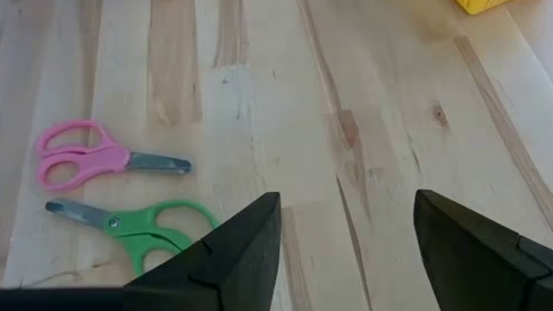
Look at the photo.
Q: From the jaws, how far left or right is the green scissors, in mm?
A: 134 mm left
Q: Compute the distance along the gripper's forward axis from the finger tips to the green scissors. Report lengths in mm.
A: Around 110 mm
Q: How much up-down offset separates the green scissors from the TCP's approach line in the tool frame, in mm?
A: 75 mm down
